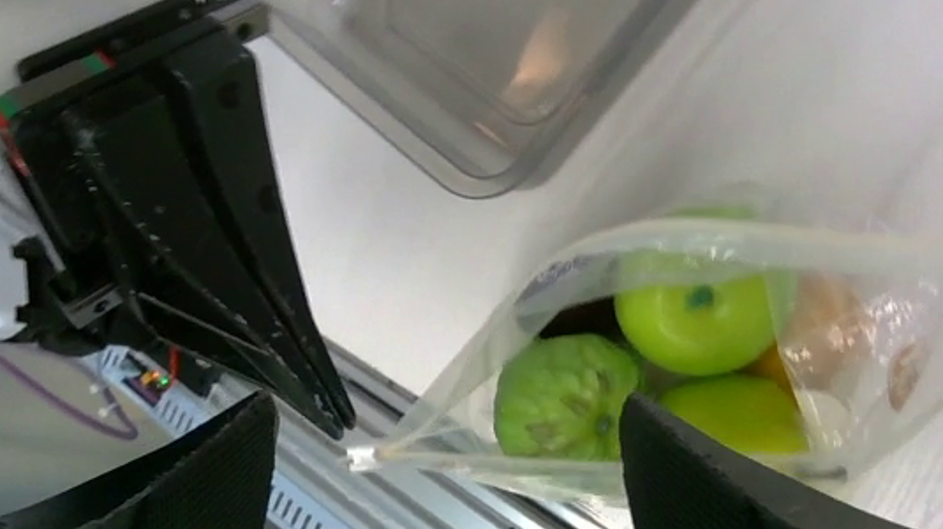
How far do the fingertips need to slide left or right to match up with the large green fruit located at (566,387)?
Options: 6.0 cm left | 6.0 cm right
6.0 cm right
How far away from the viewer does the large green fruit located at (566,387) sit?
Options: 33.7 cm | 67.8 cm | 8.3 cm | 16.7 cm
33.7 cm
